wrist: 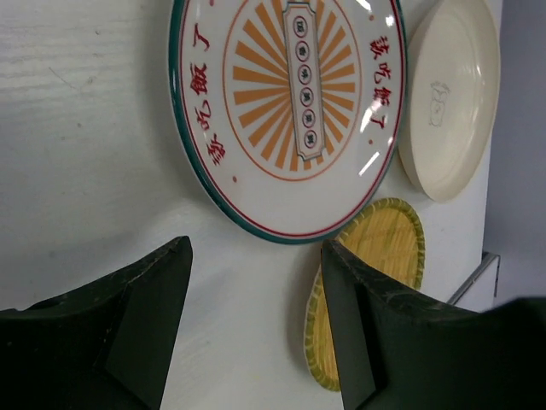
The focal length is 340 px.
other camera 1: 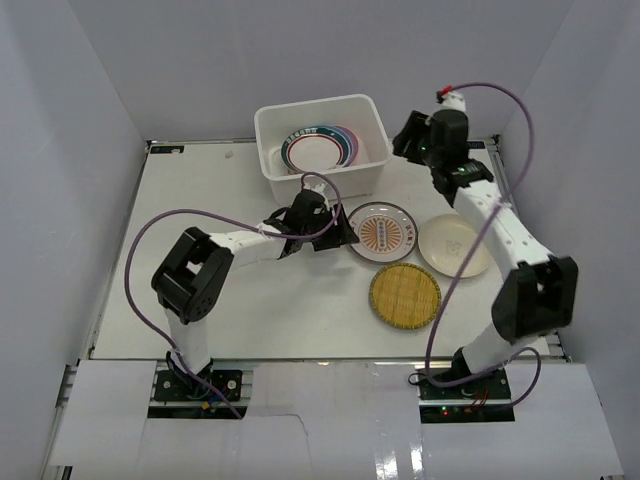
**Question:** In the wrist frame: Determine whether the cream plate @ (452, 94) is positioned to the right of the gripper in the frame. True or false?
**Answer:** true

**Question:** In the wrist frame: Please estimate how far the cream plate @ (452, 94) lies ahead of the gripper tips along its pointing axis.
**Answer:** around 9.5 in

